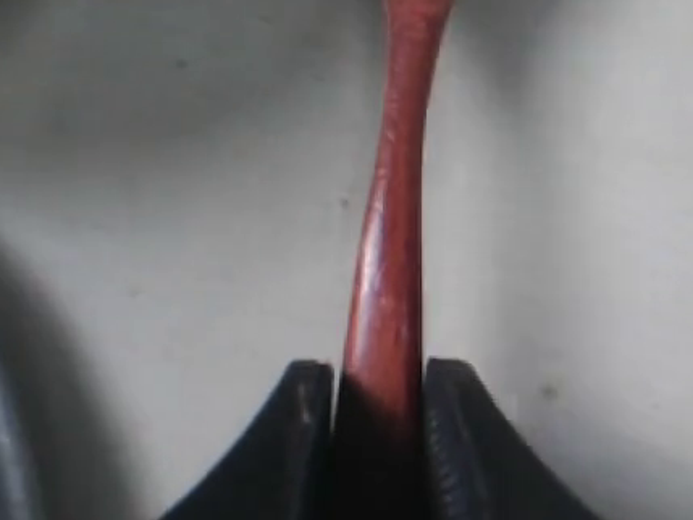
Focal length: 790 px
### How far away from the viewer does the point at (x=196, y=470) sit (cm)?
15.1cm

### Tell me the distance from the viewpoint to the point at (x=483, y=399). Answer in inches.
4.1in

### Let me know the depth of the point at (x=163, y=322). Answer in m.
0.155m

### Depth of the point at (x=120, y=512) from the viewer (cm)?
15.0cm

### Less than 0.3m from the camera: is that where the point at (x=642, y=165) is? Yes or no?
Yes

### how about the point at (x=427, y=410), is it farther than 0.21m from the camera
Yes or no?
No

